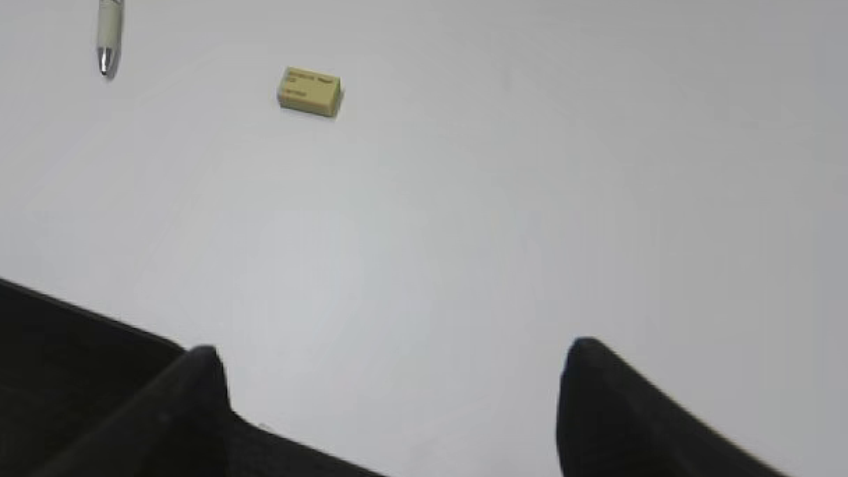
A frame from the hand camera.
1. How much left-right adjustment before the fingers are lined up with the eraser (m)?
Left 0.045 m
2. How much further along its pointing direction must the tool tip go to reach the level of the eraser (m)?
0.289 m
